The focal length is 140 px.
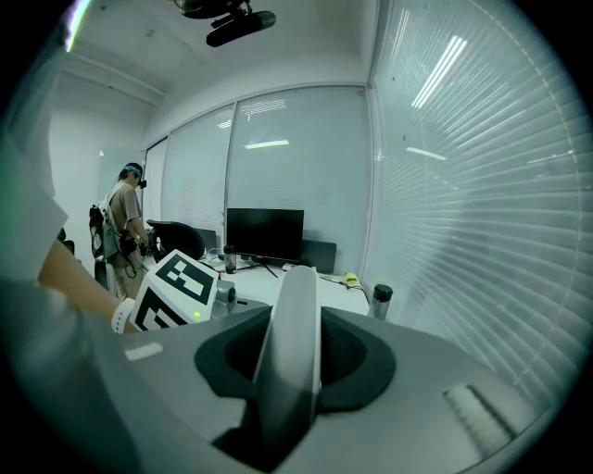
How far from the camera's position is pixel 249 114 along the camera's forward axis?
105.2 centimetres

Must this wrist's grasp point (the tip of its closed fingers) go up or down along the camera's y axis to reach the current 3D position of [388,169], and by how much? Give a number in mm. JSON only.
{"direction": "up", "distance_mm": 432}

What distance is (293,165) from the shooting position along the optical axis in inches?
40.82

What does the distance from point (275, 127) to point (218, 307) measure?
136.6 cm

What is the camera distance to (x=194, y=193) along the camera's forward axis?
51.91 inches

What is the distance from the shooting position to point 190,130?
123.9 centimetres

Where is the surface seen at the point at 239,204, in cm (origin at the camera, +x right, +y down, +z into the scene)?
(-51.5, -31.5, 120.6)

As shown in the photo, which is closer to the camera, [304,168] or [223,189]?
[304,168]

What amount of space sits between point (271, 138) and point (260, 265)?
108.4 cm

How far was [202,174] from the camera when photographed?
1.260 meters

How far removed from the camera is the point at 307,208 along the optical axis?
1066 millimetres

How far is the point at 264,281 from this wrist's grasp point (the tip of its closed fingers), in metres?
0.823

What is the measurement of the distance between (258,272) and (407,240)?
931mm

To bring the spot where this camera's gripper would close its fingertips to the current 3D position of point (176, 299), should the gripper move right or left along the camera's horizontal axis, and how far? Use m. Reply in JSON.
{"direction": "left", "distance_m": 0.082}

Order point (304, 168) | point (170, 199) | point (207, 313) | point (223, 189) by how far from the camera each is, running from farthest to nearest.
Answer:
1. point (170, 199)
2. point (223, 189)
3. point (304, 168)
4. point (207, 313)

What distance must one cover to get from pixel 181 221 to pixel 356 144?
199.1 cm

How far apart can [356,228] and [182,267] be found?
3.407 ft

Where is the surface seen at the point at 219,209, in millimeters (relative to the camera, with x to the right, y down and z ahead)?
(-750, -284, 1254)

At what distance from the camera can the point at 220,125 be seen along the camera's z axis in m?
1.130

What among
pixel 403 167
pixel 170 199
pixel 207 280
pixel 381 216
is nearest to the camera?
pixel 207 280

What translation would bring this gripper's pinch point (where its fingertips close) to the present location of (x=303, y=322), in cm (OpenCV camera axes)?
(1.2, 0.4, -1.9)

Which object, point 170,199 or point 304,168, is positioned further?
point 170,199

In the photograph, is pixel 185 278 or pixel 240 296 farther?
pixel 240 296

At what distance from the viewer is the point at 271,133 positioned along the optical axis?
40.71 inches

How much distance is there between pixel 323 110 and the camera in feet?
2.972

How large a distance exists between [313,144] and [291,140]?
0.191m

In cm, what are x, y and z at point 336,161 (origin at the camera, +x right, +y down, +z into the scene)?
(30.4, -58.0, 95.5)
